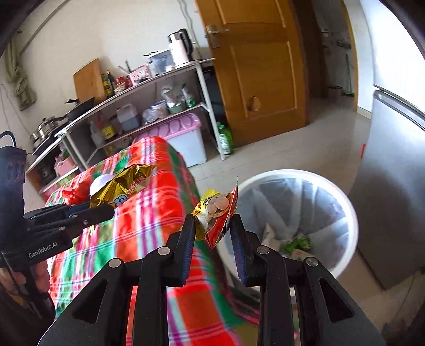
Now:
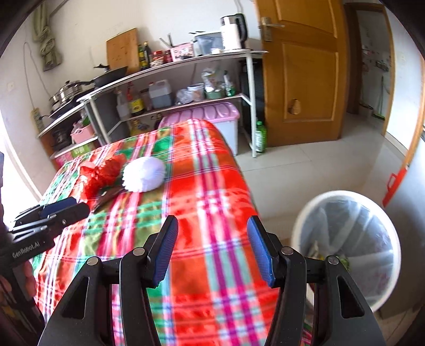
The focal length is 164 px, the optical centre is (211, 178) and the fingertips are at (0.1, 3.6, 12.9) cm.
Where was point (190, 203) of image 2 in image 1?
[132, 202]
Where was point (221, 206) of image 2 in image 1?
[151, 200]
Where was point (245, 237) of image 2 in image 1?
[164, 219]
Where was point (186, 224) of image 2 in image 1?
[128, 217]
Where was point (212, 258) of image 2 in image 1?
[141, 236]
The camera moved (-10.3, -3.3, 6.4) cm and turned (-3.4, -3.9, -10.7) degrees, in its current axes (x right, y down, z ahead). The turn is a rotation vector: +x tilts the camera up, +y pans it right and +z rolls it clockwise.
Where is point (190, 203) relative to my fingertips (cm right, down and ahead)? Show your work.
In image 1: (132, 202)
Lens distortion: too large to triangulate
Depth by eye ≈ 22.7 cm
Right of the camera = (x - centre x) · depth / focal length = (190 - 211) · 22.7 / 164 = -2.9 cm
Down from the camera = (y - centre y) · depth / focal length = (203 - 178) · 22.7 / 164 = 3.5 cm
From the fingertips = (right, down, depth) - fingertips = (-2.9, 3.5, 22.7) - (0.1, 3.6, 12.9) = (-3.0, -0.1, 9.8) cm
Between the fingers? no
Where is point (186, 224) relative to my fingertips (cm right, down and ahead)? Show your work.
In image 1: (128, 217)
Lens distortion: too large to triangulate
Depth by eye ≈ 20.3 cm
Right of the camera ≈ -3.2 cm
Down from the camera ≈ 5.9 cm
From the fingertips = (right, down, depth) - fingertips = (-3.2, 5.9, 20.3) - (0.1, 3.6, 12.9) = (-3.3, 2.3, 7.4) cm
Between the fingers? no
